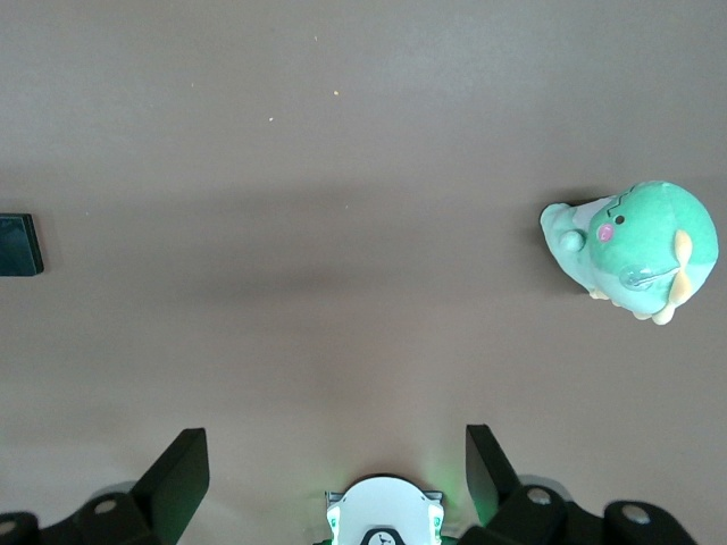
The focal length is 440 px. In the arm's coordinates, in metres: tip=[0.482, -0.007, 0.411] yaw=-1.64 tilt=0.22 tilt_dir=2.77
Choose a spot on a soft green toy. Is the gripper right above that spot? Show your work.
Soft green toy: at (640, 249)
Spot straight below the gripper: (376, 216)
Gap right in the image ≈ 0.239 m
Gap up in the image ≈ 0.005 m (measured parallel to the ground, though from here the point appears below the landing spot)
Image right, in the arm's axes = (cos(yaw), sin(yaw)) = (cos(-1.64), sin(-1.64)) = (-0.069, -0.998)
Image up, in the arm's axes = (-sin(yaw), cos(yaw)) = (0.998, -0.069)
Move = gap right · image right + gap up · image up = 0.239 · (-0.069, -0.998) + 0.005 · (0.998, -0.069) = (-0.012, -0.239) m
Target = tip + move = (0.482, -0.007) + (-0.012, -0.239) = (0.470, -0.246) m
Distance to move = √((-0.012)² + (-0.239)²) = 0.239 m
Lined up (within 0.02 m)? 0.239 ≥ 0.02, so no
